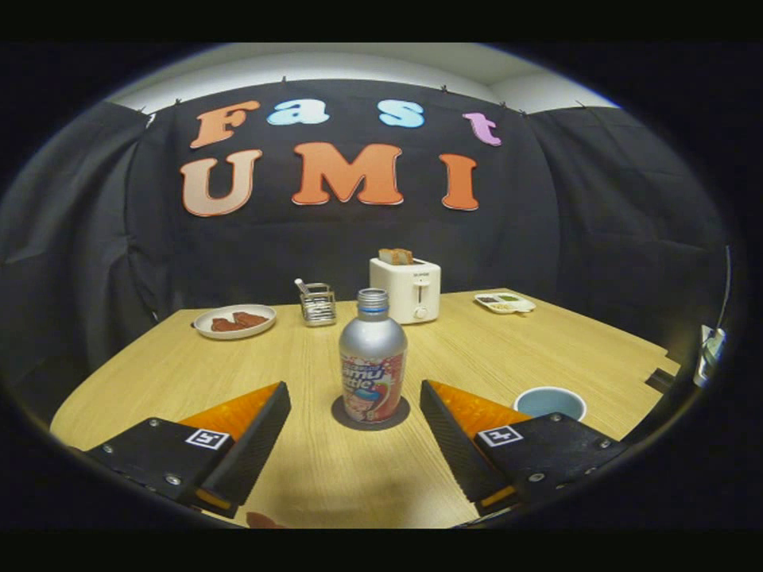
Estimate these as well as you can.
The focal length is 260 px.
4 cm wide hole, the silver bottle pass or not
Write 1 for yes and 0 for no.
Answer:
0
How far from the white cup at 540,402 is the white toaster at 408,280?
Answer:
approx. 37.7 cm
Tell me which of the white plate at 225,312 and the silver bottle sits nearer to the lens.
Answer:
the silver bottle
